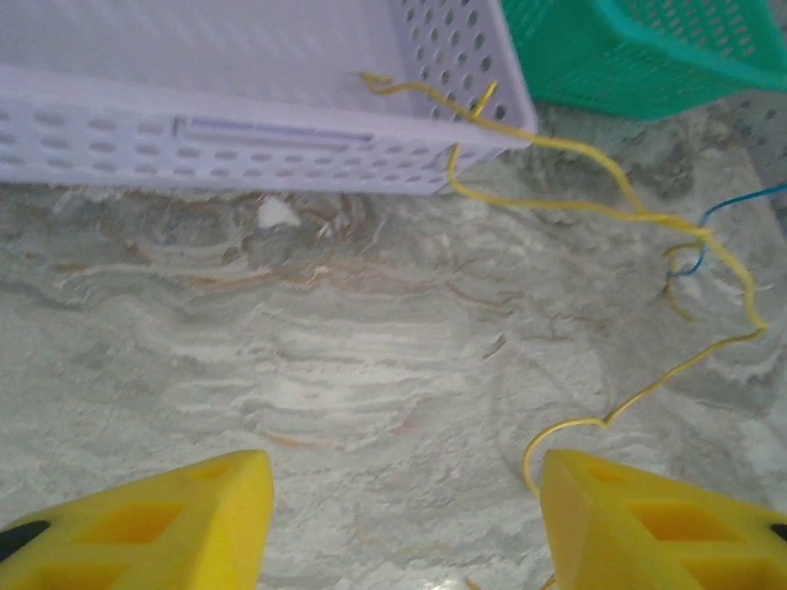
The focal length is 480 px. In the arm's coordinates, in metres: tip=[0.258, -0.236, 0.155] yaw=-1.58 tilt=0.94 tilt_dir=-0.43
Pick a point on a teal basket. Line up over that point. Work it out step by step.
Teal basket: at (630, 58)
Spot straight below the gripper: (247, 483)
Offset right in the image ≈ 0.188 m
Offset up in the image ≈ 0.253 m
Image right, in the arm's axes = (cos(yaw), sin(yaw)) = (cos(-1.58), sin(-1.58)) = (-0.009, -1.000)
Image up, in the arm's axes = (-sin(yaw), cos(yaw)) = (1.000, -0.009)
Move = offset right * image right + offset up * image up = 0.188 * (-0.009, -1.000) + 0.253 * (1.000, -0.009) = (0.251, -0.190) m
New position = tip + move = (0.258, -0.236) + (0.251, -0.190) = (0.509, -0.426) m
Distance to move = sqrt(0.251^2 + (-0.190)^2) = 0.315 m
Already lined up (within 0.02 m)? 0.315 >= 0.02, so no
